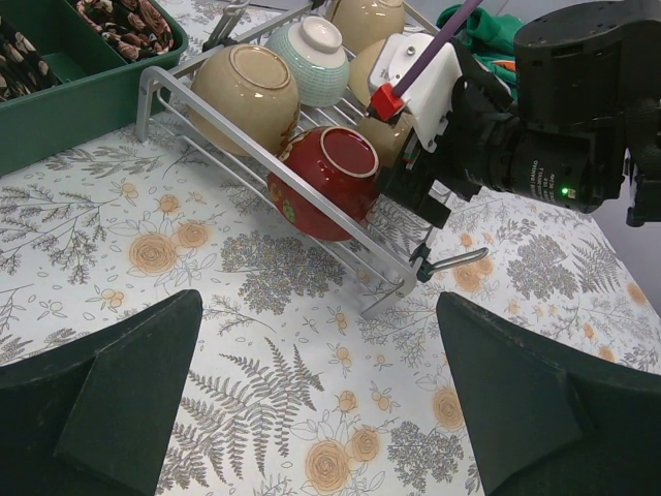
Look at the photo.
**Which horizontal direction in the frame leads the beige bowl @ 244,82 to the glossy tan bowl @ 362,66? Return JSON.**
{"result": "right"}

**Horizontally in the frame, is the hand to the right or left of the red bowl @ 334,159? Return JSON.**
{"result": "left"}

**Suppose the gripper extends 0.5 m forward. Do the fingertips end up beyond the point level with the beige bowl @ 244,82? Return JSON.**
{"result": true}

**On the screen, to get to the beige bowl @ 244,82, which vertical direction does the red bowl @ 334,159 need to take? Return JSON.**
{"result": "up"}

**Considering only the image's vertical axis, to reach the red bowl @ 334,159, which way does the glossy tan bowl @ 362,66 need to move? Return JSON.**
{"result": "down"}

